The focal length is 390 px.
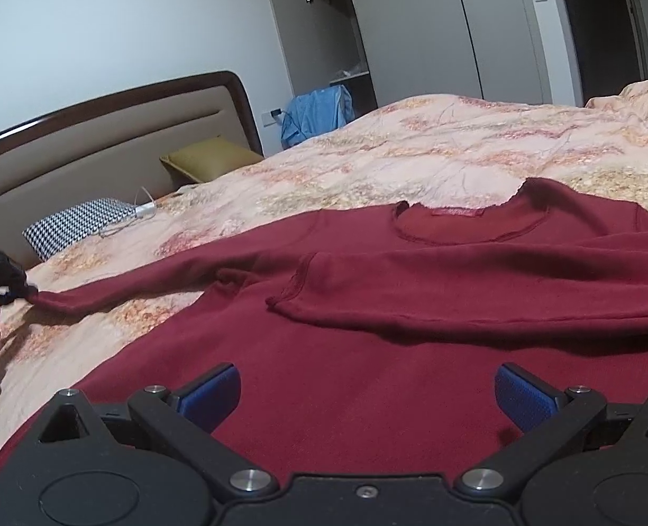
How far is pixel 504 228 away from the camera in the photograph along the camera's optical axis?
342 millimetres

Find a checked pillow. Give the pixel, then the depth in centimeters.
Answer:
(78, 221), 114.5 centimeters

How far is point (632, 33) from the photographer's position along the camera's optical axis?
2533mm

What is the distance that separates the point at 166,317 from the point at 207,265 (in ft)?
0.257

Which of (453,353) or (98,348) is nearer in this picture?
(453,353)

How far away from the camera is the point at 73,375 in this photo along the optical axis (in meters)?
0.303

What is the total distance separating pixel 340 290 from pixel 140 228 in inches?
25.94

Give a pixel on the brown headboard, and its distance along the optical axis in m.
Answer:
(72, 139), 1.423 m

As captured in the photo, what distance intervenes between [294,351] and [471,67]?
9.132 feet

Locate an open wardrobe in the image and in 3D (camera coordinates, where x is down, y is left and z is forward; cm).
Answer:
[331,28], at (-209.5, -1.9, 310.3)

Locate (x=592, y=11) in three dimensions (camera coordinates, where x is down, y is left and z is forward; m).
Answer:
(-2.597, -2.599, 2.687)

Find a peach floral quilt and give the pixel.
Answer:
(548, 150)

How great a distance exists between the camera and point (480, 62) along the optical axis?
7.696ft

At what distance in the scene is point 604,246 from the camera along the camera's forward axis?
23.7 cm

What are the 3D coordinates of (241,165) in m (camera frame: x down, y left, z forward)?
(-0.449, 0.388, 1.777)

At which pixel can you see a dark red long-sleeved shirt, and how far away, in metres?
[363,372], 0.211 metres

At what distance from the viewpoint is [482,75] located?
2.386m

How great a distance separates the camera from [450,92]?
256.1 cm

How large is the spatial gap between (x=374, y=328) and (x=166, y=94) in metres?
2.009

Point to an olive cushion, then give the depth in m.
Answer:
(210, 158), 1.770 m

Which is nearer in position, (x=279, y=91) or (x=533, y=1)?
(x=533, y=1)

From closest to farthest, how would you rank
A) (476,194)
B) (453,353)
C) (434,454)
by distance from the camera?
(434,454) < (453,353) < (476,194)

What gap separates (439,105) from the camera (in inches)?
56.47
